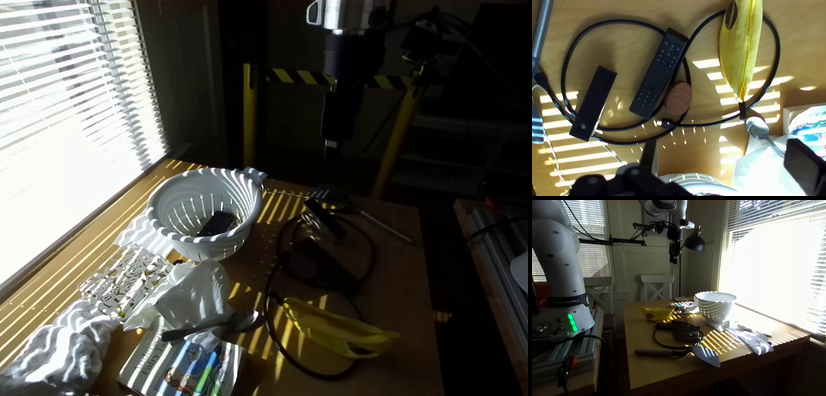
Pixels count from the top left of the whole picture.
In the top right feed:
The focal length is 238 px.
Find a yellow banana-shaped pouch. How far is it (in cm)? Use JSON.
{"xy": [741, 45], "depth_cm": 44.2}
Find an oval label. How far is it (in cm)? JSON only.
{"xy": [731, 14], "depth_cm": 45.1}
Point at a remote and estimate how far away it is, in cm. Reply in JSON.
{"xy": [660, 72], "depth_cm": 47.3}
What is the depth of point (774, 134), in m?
0.549
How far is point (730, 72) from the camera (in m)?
0.471
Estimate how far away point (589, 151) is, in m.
0.523
